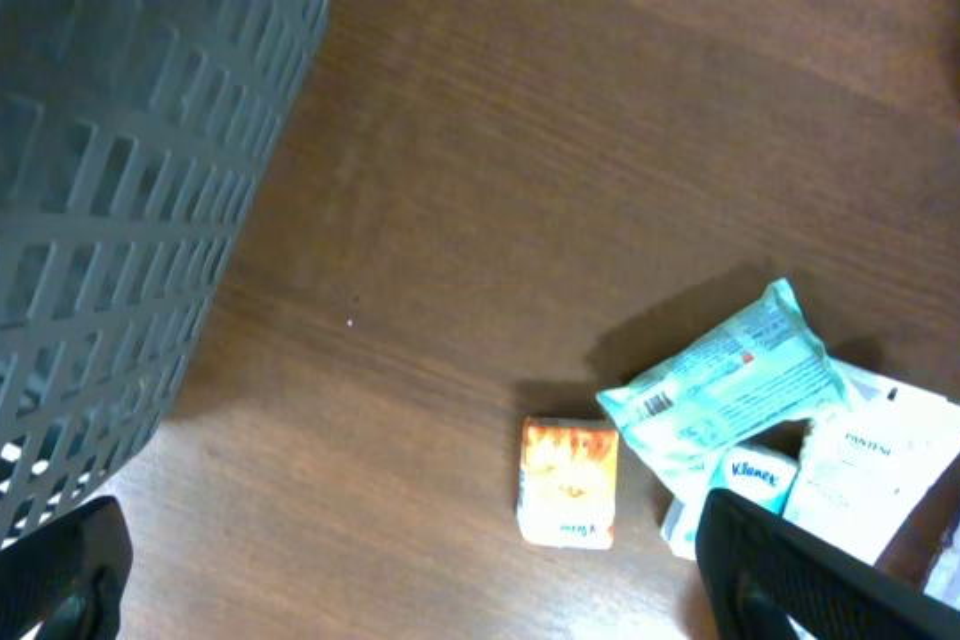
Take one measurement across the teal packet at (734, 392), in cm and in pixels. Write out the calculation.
Real span ≈ 11.6 cm
Opposite edges: (638, 454), (820, 339)
Apparent span = √((820 − 638)² + (454 − 339)²) = 215 px
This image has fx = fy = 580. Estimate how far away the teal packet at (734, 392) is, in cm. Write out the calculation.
Depth = focal length × real span / apparent span = 580 × 11.6 / 215 = 31.3 cm
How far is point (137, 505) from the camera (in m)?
0.404
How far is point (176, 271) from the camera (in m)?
0.288
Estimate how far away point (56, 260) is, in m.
0.183
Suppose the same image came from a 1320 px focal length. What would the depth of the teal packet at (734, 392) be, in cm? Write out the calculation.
Depth = focal length × real span / apparent span = 1320 × 11.6 / 215 = 71.2 cm
